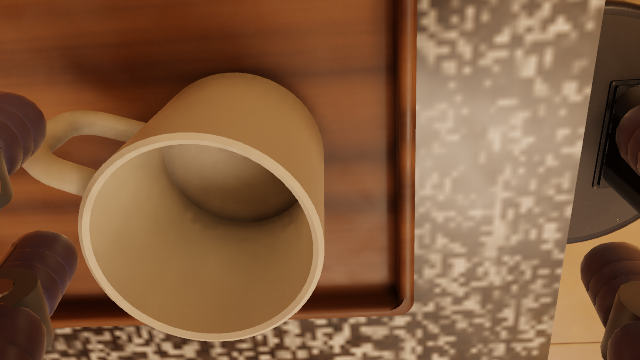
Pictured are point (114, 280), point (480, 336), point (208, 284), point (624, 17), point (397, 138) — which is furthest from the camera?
point (624, 17)

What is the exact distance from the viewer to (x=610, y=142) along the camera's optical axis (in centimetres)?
116.4

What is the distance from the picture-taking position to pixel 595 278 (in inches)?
5.91

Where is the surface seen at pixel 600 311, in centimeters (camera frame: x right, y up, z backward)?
(7.7, -3.6, -14.4)

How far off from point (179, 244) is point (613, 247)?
0.181 m

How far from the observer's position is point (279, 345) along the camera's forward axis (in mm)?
341

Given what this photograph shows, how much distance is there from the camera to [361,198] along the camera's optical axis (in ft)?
0.927

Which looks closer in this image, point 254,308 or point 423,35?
point 254,308

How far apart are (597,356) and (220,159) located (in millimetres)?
1951

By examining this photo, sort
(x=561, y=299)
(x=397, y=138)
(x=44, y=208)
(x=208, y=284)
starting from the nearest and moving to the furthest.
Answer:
(x=208, y=284) < (x=397, y=138) < (x=44, y=208) < (x=561, y=299)

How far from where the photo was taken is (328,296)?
12.04 inches

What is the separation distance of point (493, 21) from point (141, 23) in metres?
0.166

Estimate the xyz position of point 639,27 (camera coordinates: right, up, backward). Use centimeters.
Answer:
(66.1, 31.5, -108.1)

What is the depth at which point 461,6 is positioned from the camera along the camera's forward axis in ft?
0.806

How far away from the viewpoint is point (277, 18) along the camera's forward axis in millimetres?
243

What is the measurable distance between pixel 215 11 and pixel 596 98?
3.688ft

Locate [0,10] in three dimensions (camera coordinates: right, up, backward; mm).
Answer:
(-149, 79, -244)

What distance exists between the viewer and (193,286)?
0.232 m

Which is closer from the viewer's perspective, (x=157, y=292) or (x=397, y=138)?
(x=157, y=292)

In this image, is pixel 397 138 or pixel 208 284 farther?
pixel 397 138

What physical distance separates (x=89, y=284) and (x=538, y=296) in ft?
0.889

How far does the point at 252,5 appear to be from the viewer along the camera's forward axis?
240mm

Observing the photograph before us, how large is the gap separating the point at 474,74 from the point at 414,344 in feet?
0.581
